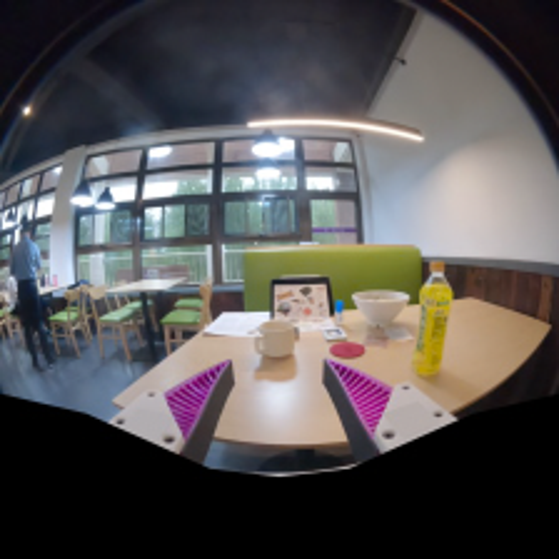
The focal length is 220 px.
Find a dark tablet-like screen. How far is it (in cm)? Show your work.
Pixel: (300, 298)
Edges: (270, 298), (330, 298)
Apparent span = 330 - 270 = 60 px
Physical span ~ 24.4 cm
Depth = focal length * physical span / apparent span = 220 * 24.4 / 60 = 89.5 cm
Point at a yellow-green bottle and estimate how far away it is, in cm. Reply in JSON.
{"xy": [435, 323], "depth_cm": 31.7}
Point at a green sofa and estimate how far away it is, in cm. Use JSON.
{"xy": [333, 270], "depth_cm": 141.6}
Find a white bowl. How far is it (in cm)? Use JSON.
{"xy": [380, 310], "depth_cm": 60.7}
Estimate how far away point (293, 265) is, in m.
1.42
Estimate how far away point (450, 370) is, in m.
0.32
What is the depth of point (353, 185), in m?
2.75
